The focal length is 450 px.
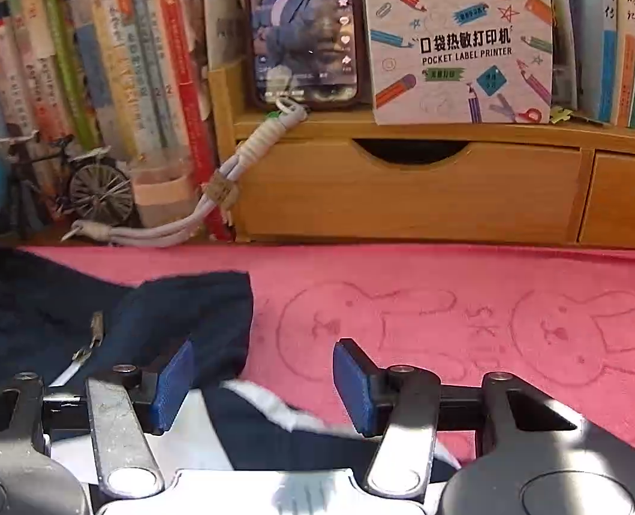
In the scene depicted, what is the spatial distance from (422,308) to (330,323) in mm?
54

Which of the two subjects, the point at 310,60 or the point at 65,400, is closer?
the point at 65,400

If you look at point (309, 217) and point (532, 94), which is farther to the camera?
point (309, 217)

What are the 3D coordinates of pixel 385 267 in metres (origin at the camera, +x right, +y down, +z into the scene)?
(0.043, 0.006, 0.284)

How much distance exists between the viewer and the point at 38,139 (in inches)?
13.08

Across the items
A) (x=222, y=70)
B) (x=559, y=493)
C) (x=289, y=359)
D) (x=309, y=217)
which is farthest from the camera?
(x=309, y=217)

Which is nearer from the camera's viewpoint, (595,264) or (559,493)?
(559,493)

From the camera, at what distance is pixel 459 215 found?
0.28m

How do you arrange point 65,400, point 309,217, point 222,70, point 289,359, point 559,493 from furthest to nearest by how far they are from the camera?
point 309,217 > point 222,70 > point 289,359 > point 65,400 > point 559,493

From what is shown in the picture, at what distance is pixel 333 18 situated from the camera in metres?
0.26

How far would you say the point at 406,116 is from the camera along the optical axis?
25.4 centimetres

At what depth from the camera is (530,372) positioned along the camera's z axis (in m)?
0.21

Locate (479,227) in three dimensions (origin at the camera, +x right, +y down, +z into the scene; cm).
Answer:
(10.9, -1.9, 28.7)

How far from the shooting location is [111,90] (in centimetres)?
32.4

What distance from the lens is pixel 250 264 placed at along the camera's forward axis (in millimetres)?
299

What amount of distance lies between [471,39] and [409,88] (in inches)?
1.91

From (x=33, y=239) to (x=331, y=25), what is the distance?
31.9cm

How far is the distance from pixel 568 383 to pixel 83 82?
40.9cm

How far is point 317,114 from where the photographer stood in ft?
0.94

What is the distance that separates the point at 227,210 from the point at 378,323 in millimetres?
118

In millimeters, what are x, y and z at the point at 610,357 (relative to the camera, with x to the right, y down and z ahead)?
(163, 55, 204)

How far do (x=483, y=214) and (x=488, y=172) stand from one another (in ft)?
0.10

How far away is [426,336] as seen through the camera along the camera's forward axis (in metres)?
0.23
